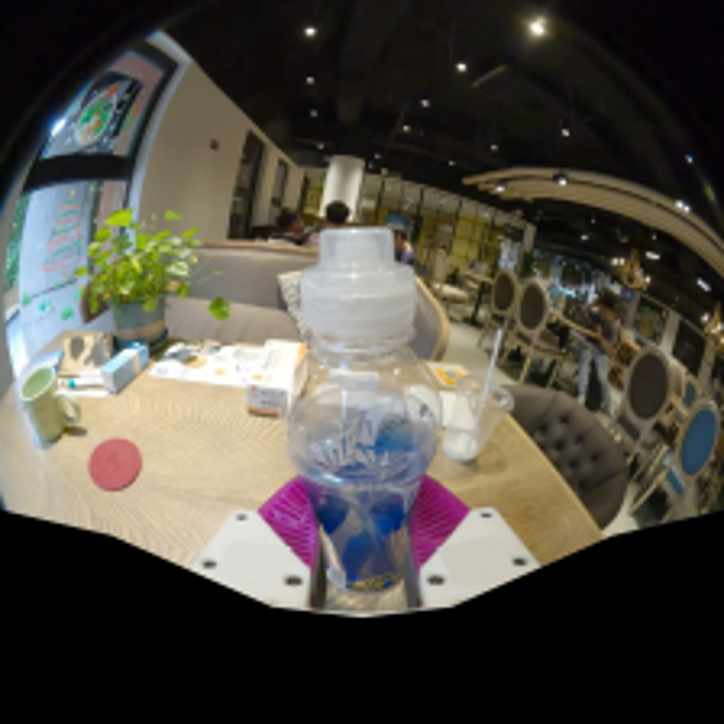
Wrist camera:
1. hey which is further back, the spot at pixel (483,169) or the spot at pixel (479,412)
The spot at pixel (483,169).
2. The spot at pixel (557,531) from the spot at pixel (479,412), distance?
0.22 metres.
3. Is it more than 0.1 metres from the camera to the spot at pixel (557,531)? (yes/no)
Yes.
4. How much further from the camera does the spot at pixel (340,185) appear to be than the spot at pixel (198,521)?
4.24 metres.
